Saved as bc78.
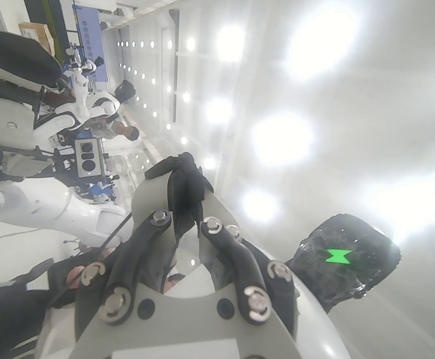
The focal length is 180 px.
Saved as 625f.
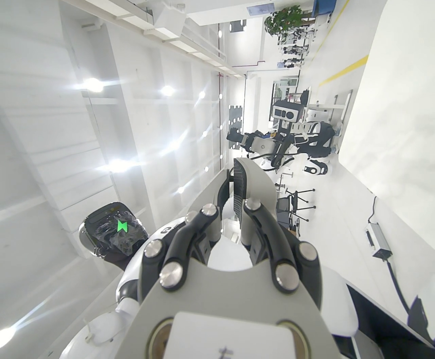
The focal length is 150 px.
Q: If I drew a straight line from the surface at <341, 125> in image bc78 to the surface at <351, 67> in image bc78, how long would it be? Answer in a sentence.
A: Measured point to point, the surface at <341, 125> in image bc78 and the surface at <351, 67> in image bc78 are 106 cm apart.
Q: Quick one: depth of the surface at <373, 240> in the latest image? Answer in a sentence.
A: The surface at <373, 240> in the latest image is at a depth of 130 cm.
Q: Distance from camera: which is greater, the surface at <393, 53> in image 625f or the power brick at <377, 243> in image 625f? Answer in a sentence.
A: Seen from the camera, of the surface at <393, 53> in image 625f and the power brick at <377, 243> in image 625f the further one is the power brick at <377, 243> in image 625f.
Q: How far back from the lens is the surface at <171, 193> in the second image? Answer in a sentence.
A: From the lens, the surface at <171, 193> in the second image is about 589 cm away.
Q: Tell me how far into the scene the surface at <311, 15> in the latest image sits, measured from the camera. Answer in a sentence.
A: Measured from the camera, the surface at <311, 15> in the latest image is 414 cm away.
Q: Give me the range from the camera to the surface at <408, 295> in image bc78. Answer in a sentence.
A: The depth of the surface at <408, 295> in image bc78 is 374 cm.
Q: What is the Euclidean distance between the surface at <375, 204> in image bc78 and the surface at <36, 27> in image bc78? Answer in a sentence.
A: The real-world distance between the surface at <375, 204> in image bc78 and the surface at <36, 27> in image bc78 is approximately 561 cm.
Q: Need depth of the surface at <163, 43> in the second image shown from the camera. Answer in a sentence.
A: The surface at <163, 43> in the second image shown has a depth from the camera of 503 cm.
